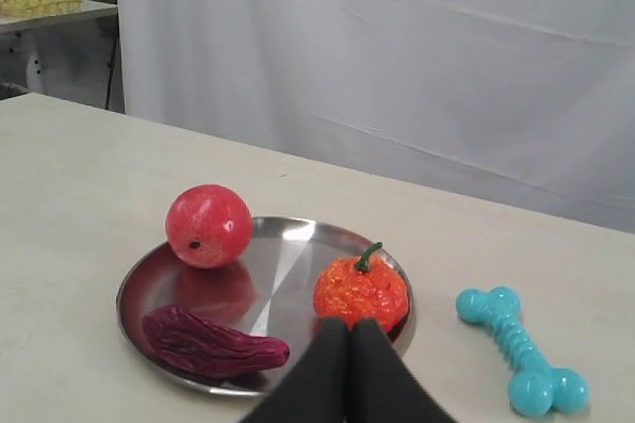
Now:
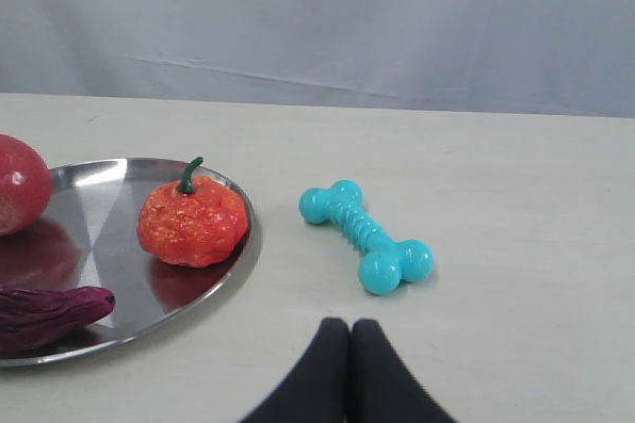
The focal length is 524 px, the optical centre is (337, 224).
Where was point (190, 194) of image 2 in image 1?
[364, 273]
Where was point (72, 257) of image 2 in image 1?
[253, 299]
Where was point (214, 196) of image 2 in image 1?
[385, 279]
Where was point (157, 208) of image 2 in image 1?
[336, 280]
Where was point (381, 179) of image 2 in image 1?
[541, 291]
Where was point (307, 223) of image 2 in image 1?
[460, 319]
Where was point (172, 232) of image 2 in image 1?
[344, 304]
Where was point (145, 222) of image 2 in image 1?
[323, 289]
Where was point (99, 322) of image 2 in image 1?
[273, 370]
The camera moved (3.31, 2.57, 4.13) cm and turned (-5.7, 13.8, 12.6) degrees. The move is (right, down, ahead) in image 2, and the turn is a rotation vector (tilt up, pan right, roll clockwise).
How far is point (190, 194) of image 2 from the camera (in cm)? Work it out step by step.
Same point in image 1: (364, 273)
Lens distortion: small
Without the rotation = (364, 273) rotated by (5.7, -13.8, -12.6) degrees = (242, 228)
Parallax in x = 242 - 190 = 52 px
Pixels from centre = 242 - 337 = -95 px
Depth = (focal length × move right - pixels from centre × move ahead) / parallax = (524 × 3.31 - (-95) × 4.13) / 52 = (1734.44 - (-392.35)) / 52 = 2126.79 / 52 = 40.9 cm
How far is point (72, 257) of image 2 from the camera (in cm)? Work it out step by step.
Same point in image 1: (253, 299)
Lens distortion: small
Without the rotation = (253, 299) rotated by (5.7, -13.8, -12.6) degrees = (133, 282)
Parallax in x = 133 - 72 = 61 px
Pixels from centre = 133 - 337 = -204 px
Depth = (focal length × move right - pixels from centre × move ahead) / parallax = (524 × 3.31 - (-204) × 4.13) / 61 = (1734.44 - (-842.52)) / 61 = 2576.96 / 61 = 42.2 cm
